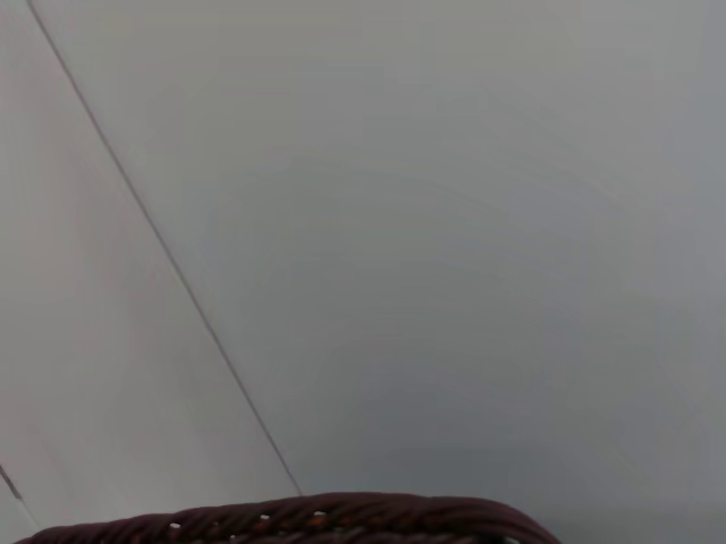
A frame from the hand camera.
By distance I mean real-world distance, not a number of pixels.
Estimate the distance that separates the spot at (429, 336) and the spot at (393, 419). Tell me briefly.
Straight line: 5.4 cm.

Quick one: how much further out is the spot at (295, 458) than the spot at (394, 135)? Tell me briefly.
12.3 cm behind.

checking depth order, the spot at (507, 483) or the spot at (668, 25) nearer the camera? Tell me briefly.
Should be the spot at (668, 25).

Find the distance between the spot at (260, 91) and the camera. Tell me briefly.
The camera is 26.7 cm from the spot at (260, 91).

What distance is there between the spot at (394, 135) and the spot at (507, 483)? Tell me briefly.
Approximately 14.7 cm.

Need depth of the spot at (393, 419) from the camera. Tell me briefly.
I'd say 30.0 cm.

Find the distance between the spot at (429, 336) and the camera. Tell me briefly.
Roughly 26.7 cm.

